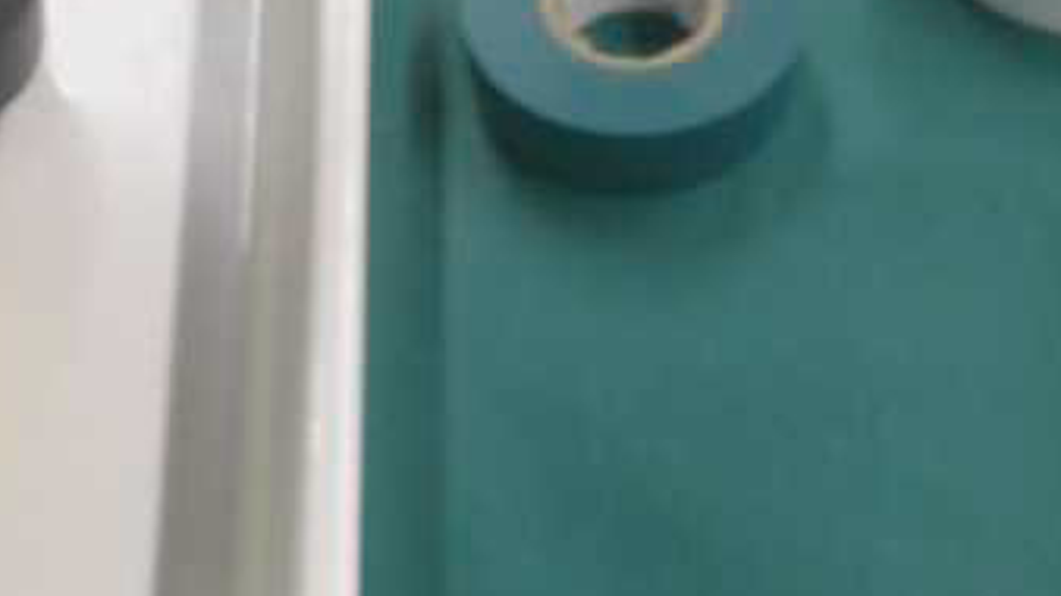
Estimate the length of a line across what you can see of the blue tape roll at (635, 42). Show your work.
Real size ~ 6.8 cm
Opposite edges: (466, 40), (802, 40)
Apparent size = 802 - 466 = 336 px
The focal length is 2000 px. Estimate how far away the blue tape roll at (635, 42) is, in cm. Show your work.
Depth = focal length * real size / apparent size = 2000 * 6.8 / 336 = 40.5 cm
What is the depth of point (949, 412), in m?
0.379
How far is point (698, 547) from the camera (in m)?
0.367
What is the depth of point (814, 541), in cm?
36.7
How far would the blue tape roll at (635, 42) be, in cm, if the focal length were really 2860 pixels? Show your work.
Depth = focal length * real size / apparent size = 2860 * 6.8 / 336 = 57.9 cm
